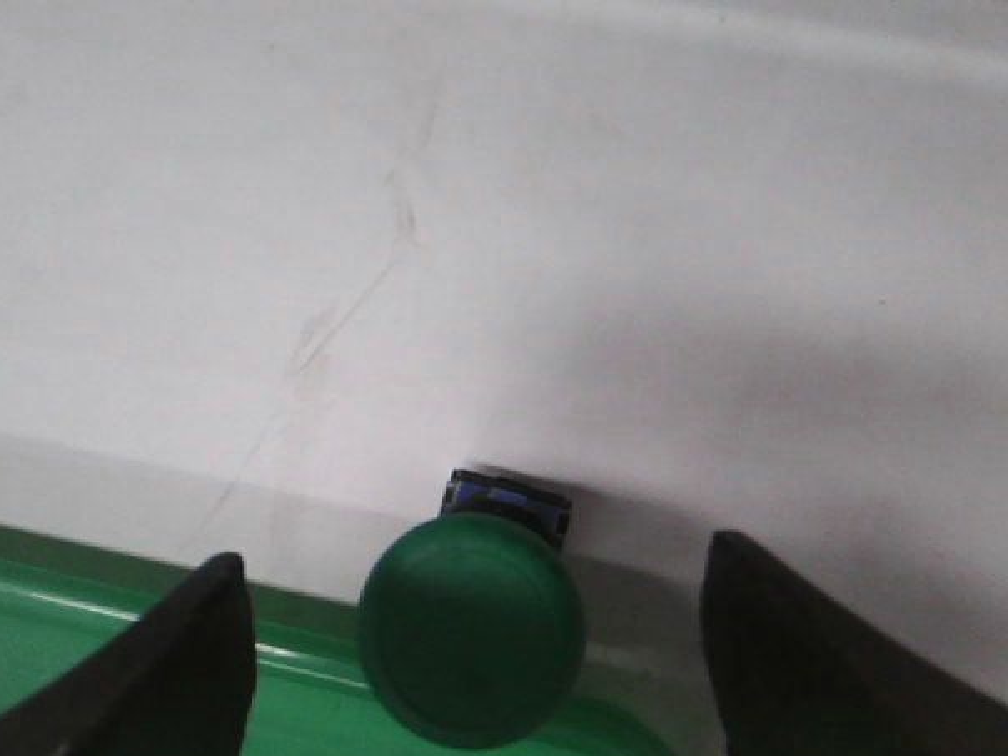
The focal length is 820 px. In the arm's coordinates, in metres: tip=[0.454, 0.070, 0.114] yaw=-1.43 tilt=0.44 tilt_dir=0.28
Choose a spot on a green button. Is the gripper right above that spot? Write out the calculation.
Green button: at (471, 630)
Spot straight below the gripper: (498, 579)
Gap right in the picture ≈ -0.005 m
Gap up in the picture ≈ -0.008 m
Picture right, in the arm's axes = (cos(yaw), sin(yaw)) = (cos(-1.43), sin(-1.43)) = (0.140, -0.990)
Picture up, in the arm's axes = (-sin(yaw), cos(yaw)) = (0.990, 0.140)
Move = gap right × picture right + gap up × picture up = -0.005 × (0.140, -0.990) + (-0.008) × (0.990, 0.140) = (-0.009, 0.004) m
Target = tip + move = (0.454, 0.070) + (-0.009, 0.004) = (0.445, 0.074) m
Length of the move = √((-0.009)² + 0.004²) = 0.010 m
Lined up (within 0.02 m)? 0.010 < 0.02, so yes
